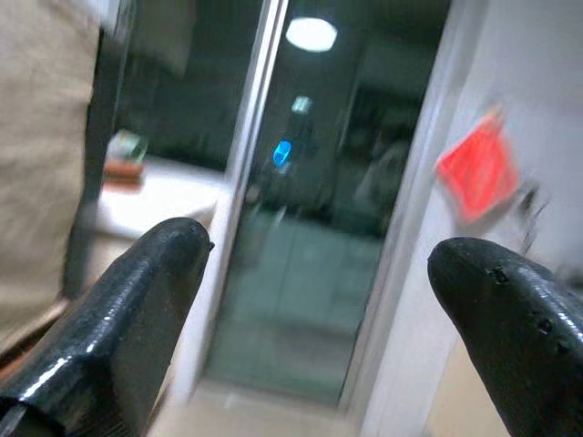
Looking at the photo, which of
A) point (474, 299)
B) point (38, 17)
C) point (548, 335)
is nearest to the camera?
point (548, 335)

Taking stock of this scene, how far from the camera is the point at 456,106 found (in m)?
1.15

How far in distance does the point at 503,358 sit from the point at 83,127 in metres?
0.56

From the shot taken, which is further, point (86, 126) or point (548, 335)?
point (86, 126)

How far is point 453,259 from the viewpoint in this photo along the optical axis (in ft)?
0.30

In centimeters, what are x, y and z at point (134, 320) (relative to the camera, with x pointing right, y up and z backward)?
(-2.5, -1.8, -6.2)

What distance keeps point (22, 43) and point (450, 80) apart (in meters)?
1.16

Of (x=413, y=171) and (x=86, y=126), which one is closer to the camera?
(x=86, y=126)

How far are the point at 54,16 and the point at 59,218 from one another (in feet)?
0.80

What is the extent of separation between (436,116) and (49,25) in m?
1.11

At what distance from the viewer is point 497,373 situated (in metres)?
0.07

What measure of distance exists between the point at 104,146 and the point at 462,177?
96.7 centimetres

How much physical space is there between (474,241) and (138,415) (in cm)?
8.2

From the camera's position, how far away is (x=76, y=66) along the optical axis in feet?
1.52

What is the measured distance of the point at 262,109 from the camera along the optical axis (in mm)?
1224

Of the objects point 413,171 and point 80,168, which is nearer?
point 80,168

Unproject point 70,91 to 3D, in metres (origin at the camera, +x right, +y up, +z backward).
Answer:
(-0.269, 0.154, -0.462)

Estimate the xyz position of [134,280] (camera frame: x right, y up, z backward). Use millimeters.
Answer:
(-27, -12, -66)

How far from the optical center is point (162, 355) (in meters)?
0.08

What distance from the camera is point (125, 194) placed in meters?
0.90

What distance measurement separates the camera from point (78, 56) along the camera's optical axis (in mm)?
464

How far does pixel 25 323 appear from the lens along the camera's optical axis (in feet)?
1.55

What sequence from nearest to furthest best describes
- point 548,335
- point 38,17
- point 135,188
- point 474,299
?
point 548,335 < point 474,299 < point 38,17 < point 135,188
